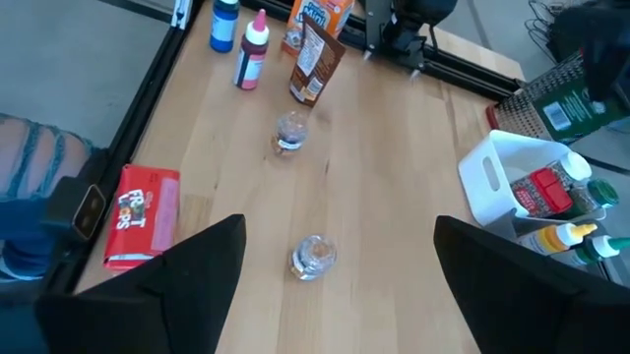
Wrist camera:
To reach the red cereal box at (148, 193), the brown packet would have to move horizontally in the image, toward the left.
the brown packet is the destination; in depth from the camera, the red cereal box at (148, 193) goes farther
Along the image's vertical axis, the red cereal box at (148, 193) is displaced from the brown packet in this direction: down.
